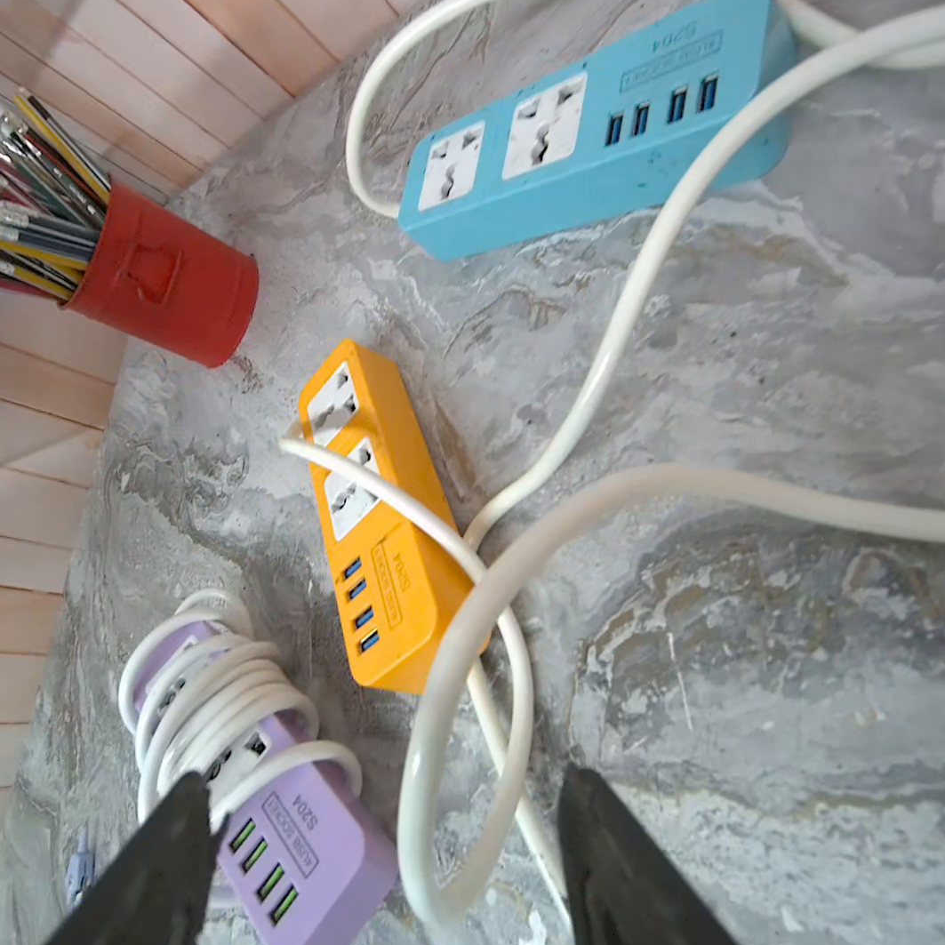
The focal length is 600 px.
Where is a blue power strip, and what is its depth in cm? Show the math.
Location: (578, 152)
Edges: (567, 68), (636, 209)
Span in the image = √((636 − 567)² + (209 − 68)²) = 157 px
True span ≈ 6.0 cm
Distance = focal length × true span / span in the image = 600 × 6.0 / 157 = 22.9 cm
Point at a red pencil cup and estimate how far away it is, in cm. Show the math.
Location: (169, 285)
Edges: (96, 247), (252, 312)
Span in the image = √((252 − 96)² + (312 − 247)²) = 169 px
True span ≈ 11.1 cm
Distance = focal length × true span / span in the image = 600 × 11.1 / 169 = 39.4 cm
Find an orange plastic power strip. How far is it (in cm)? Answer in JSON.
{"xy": [400, 581], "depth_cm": 22.8}
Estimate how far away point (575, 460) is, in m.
0.227
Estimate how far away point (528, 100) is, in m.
0.248
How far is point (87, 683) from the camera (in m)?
0.518
